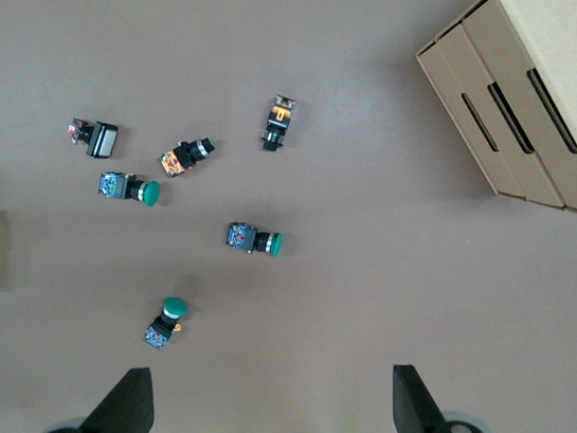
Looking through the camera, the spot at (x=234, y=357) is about 66.8 cm away.
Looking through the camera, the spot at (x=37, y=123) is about 61.6 cm away.
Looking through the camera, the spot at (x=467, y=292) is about 63.7 cm away.
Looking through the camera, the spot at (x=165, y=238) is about 63.8 cm away.
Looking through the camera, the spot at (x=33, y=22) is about 59.2 cm away.
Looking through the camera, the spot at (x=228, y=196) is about 62.4 cm away.
